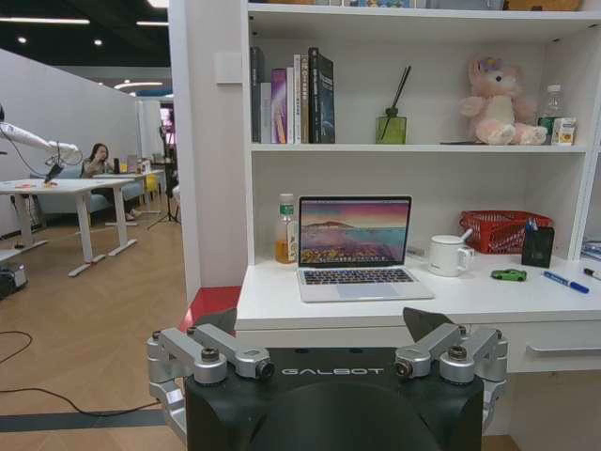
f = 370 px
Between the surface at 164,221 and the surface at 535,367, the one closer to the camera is the surface at 535,367.
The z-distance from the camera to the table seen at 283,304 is 82 centimeters.
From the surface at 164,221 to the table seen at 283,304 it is 492 centimeters.
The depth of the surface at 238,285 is 134 centimeters.
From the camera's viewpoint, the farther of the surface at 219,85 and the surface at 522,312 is the surface at 219,85.
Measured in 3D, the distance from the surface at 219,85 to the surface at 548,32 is 101 centimeters.
